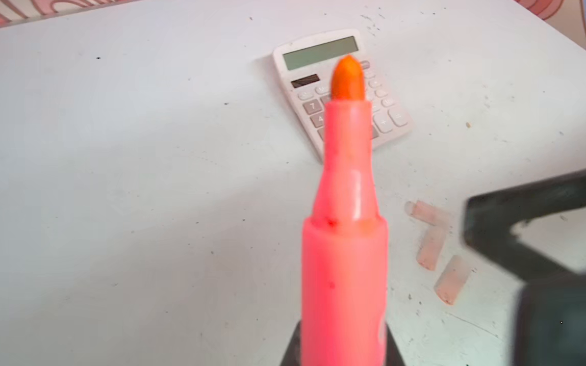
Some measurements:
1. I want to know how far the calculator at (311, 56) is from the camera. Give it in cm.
About 38.6 cm
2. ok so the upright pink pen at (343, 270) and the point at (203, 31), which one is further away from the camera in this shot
The point at (203, 31)
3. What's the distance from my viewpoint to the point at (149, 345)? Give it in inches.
About 10.6 in
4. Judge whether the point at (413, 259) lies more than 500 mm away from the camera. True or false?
False
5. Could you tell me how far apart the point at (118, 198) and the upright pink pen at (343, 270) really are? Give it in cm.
About 31.6 cm
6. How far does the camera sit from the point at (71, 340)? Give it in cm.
About 27.2 cm
